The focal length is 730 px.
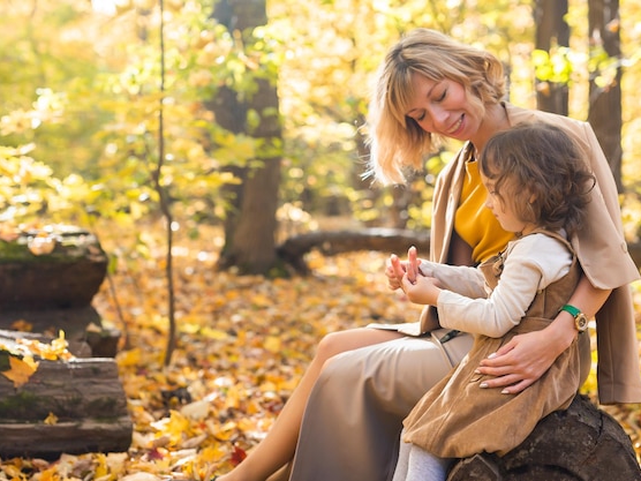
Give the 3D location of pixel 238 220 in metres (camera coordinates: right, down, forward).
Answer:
(-0.96, -0.23, 8.49)

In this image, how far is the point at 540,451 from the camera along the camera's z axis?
200 centimetres

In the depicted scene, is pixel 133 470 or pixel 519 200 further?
pixel 133 470

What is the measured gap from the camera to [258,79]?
7.87 m

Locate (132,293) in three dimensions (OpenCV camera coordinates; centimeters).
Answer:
(-193, 54, 750)

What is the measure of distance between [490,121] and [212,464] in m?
1.79

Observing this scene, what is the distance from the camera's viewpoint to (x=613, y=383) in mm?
2383

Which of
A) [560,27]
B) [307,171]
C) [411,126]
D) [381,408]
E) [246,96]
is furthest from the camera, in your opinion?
[307,171]

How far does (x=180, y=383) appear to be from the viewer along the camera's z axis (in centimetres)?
440

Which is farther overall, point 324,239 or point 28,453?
point 324,239

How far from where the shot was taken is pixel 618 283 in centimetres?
213

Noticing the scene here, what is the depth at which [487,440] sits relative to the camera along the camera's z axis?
1949 mm

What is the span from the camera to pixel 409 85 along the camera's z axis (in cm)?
262

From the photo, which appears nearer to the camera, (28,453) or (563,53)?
(28,453)

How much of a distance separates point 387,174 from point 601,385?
115 centimetres

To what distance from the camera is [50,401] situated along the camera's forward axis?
2.99 m

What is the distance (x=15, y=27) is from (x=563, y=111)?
14305 millimetres

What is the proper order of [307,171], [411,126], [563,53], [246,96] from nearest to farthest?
[411,126] → [563,53] → [246,96] → [307,171]

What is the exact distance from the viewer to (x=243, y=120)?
8.81 meters

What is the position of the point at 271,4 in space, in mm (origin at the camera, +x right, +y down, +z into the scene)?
(-638, -3079, 9532)

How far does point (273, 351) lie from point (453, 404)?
3.55m

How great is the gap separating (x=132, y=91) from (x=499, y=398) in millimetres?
3370

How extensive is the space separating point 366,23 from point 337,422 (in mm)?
7747
